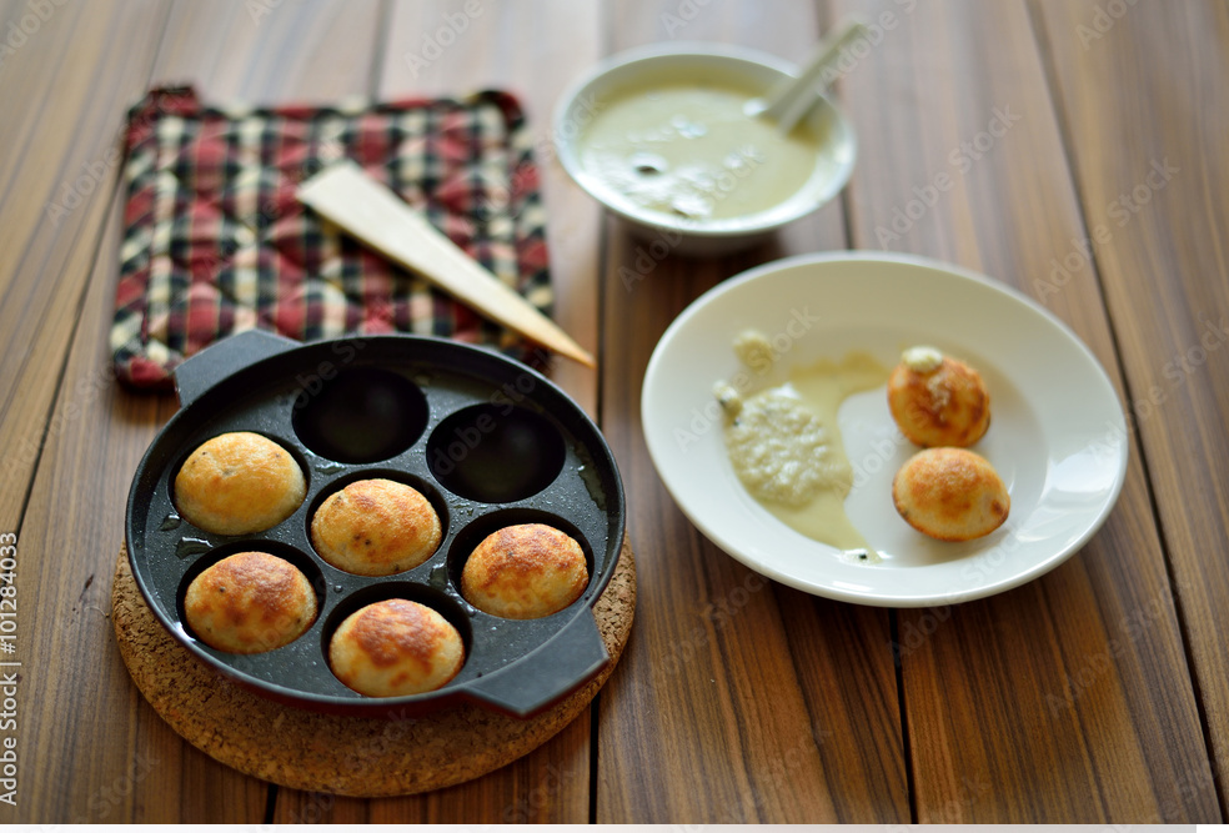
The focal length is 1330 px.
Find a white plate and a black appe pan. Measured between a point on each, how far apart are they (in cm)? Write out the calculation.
White plate: at (884, 320), depth ≈ 56.3 cm
Black appe pan: at (407, 440), depth ≈ 50.6 cm
Offset in the image plane ≈ 20.0 cm
Depth offset = 56.3 − 50.6 = 5.7 cm
Distance = √(offset in the image plane² + depth offset²) = √(20.0² + 5.7²) = 20.8 cm
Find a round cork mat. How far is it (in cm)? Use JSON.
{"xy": [336, 736], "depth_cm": 44.8}
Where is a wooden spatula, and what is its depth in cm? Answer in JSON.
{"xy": [425, 252], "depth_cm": 58.9}
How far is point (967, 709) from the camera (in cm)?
47.7
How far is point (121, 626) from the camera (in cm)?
46.8
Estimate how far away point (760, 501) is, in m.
0.510
